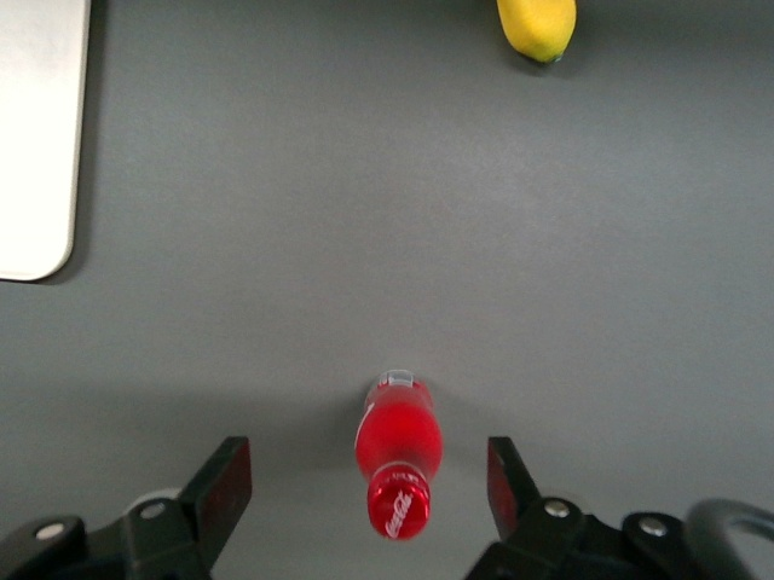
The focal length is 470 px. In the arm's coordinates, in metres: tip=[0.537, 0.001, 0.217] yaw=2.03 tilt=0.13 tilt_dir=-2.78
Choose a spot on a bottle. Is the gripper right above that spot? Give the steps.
Bottle: pixel (399, 441)
Where the gripper would land: (379, 355)
Offset right in the picture ≈ 0.013 m
Offset up in the picture ≈ -0.026 m
Picture right, in the arm's axes = (cos(yaw), sin(yaw)) = (cos(2.03), sin(2.03)) = (-0.443, 0.896)
Picture up, in the arm's axes = (-sin(yaw), cos(yaw)) = (-0.896, -0.443)
Move = offset right × picture right + offset up × picture up = 0.013 × (-0.443, 0.896) + (-0.026) × (-0.896, -0.443) = (0.018, 0.023) m
Target = tip + move = (0.537, 0.001) + (0.018, 0.023) = (0.555, 0.024) m
Length of the move = √(0.018² + 0.023²) = 0.029 m
Lined up (within 0.02 m)? 0.029 ≥ 0.02, so no
